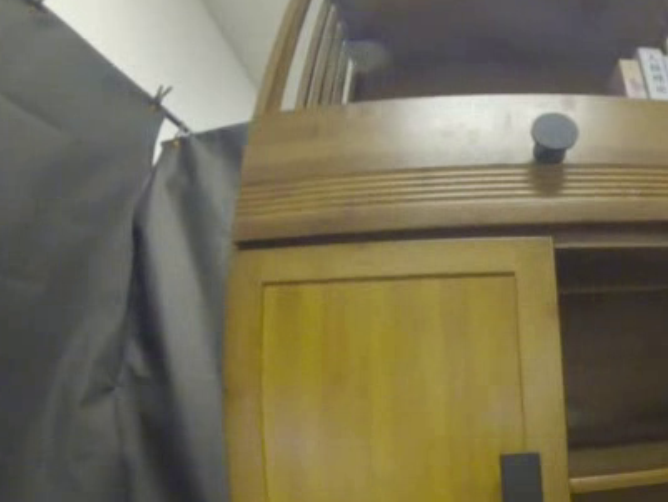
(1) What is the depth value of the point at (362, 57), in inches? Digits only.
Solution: 39.7
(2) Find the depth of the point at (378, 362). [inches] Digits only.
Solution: 17.8
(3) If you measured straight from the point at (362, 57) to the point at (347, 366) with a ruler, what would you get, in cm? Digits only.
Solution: 77.9
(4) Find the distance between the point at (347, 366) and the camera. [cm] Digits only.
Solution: 45.7
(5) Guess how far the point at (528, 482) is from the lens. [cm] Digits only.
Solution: 37.7
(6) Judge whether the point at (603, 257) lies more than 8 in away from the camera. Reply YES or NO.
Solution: YES
